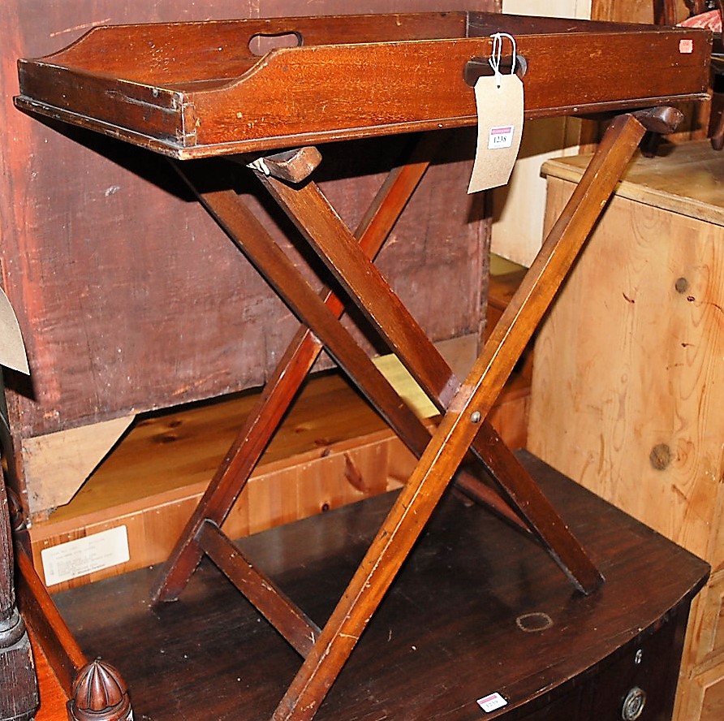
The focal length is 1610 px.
distance the mahogany tray at column 346, row 75 to the tray handle cutout at column 487, row 70 = 0.19 m.
the auction paper tag at column 497, row 130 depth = 1.85 m.
camera depth of the wooden leg at column 282, row 373 = 2.24 m.
point column 441, row 205 to the auction paper tag at column 497, row 130 straight line = 0.54 m.
the tray handle cutout at column 487, row 70 distance from viewpoint = 1.82 m.
the printed paper label at column 85, row 555 depth estimate = 2.30 m.
lens-to-mahogany tray at column 346, row 75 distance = 1.72 m.
